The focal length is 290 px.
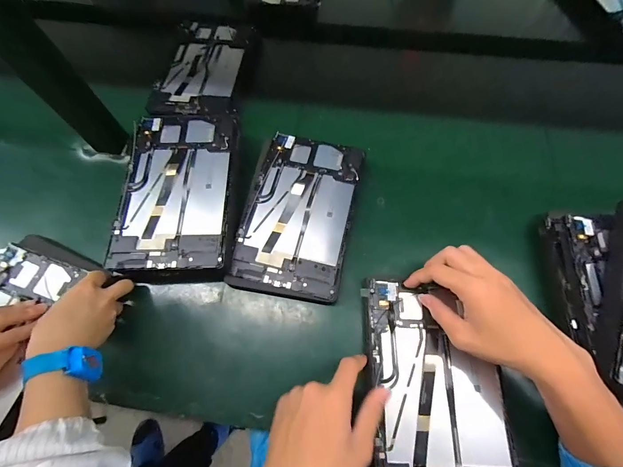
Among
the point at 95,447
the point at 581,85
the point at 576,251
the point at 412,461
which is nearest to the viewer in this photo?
the point at 95,447

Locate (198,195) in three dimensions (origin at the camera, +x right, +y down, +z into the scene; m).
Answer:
(-0.157, -0.053, 0.408)

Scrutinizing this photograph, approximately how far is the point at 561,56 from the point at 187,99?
71.2 cm

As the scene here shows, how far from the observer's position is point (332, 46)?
2.095 ft

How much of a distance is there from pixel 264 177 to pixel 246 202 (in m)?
0.049

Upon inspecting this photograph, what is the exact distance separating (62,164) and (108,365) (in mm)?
343

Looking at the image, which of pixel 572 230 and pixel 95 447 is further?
pixel 572 230

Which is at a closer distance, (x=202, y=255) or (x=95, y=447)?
(x=95, y=447)

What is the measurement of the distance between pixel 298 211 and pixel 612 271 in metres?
0.396

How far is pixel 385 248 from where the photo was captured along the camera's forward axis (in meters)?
0.433

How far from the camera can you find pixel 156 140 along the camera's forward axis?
1.446 feet

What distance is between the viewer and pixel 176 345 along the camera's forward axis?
1.323 ft

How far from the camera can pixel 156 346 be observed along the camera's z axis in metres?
0.403

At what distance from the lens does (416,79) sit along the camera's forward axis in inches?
25.50

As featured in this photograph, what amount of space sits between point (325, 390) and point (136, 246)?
0.290 metres

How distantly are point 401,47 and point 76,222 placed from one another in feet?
2.279

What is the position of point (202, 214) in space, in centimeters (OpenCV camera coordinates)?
(-14.7, -2.6, 39.5)

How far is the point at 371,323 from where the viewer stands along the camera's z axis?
1.209 feet

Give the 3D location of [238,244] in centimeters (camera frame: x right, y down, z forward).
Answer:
(-10.1, 1.5, 40.9)

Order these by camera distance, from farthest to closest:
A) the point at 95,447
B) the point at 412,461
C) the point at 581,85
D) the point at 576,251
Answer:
the point at 581,85
the point at 576,251
the point at 412,461
the point at 95,447

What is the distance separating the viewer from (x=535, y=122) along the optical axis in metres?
0.609

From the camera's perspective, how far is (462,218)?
1.453 feet
